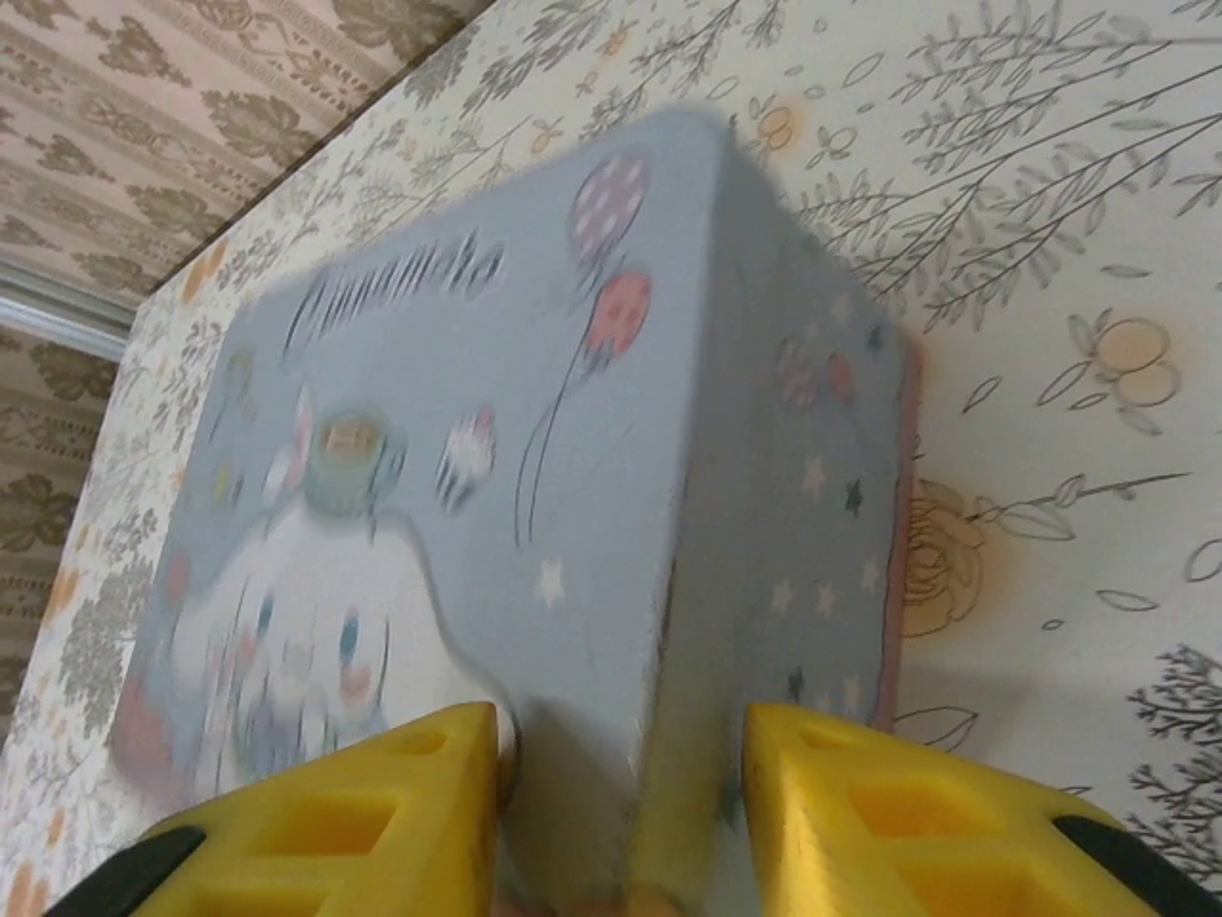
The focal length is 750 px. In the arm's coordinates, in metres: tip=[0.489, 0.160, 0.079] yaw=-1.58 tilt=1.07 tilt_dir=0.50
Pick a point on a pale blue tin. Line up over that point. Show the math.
Pale blue tin: at (573, 421)
Where the gripper would land: (626, 742)
Offset right in the picture ≈ 0.003 m
Offset up in the picture ≈ 0.040 m
Picture right, in the arm's axes = (cos(yaw), sin(yaw)) = (cos(-1.58), sin(-1.58)) = (-0.009, -1.000)
Picture up, in the arm's axes = (-sin(yaw), cos(yaw)) = (1.000, -0.009)
Move = offset right · picture right + offset up · picture up = 0.003 · (-0.009, -1.000) + 0.040 · (1.000, -0.009) = (0.040, -0.003) m
Target = tip + move = (0.489, 0.160) + (0.040, -0.003) = (0.529, 0.157) m
Length of the move = √(0.040² + (-0.003)²) = 0.040 m
Lined up before moving (within 0.02 m)? 0.040 ≥ 0.02, so no
